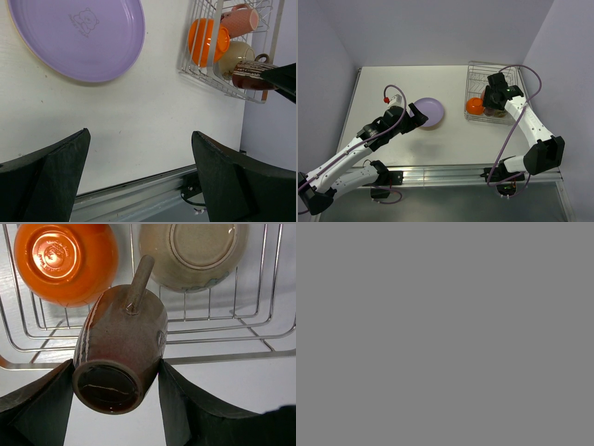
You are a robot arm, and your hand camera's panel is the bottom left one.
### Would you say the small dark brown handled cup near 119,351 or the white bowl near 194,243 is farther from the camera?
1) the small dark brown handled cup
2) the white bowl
2) the white bowl

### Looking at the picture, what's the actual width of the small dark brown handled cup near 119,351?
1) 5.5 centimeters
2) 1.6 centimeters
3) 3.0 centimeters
1) 5.5 centimeters

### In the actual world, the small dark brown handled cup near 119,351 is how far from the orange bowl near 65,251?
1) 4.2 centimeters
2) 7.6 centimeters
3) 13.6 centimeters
3) 13.6 centimeters

